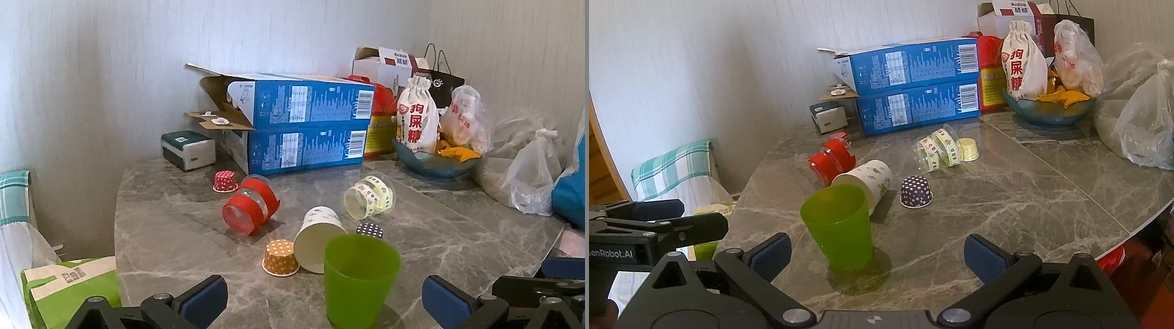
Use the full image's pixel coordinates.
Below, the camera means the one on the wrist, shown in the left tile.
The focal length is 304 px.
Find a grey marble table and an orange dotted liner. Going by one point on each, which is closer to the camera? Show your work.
Grey marble table: pixel (446, 245), depth ~ 45.3 cm
Orange dotted liner: pixel (281, 256), depth ~ 35.6 cm
Comparison: 35.6 < 45.3
Closer: orange dotted liner
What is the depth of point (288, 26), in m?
0.76
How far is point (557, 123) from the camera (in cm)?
74.3
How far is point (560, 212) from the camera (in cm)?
57.0
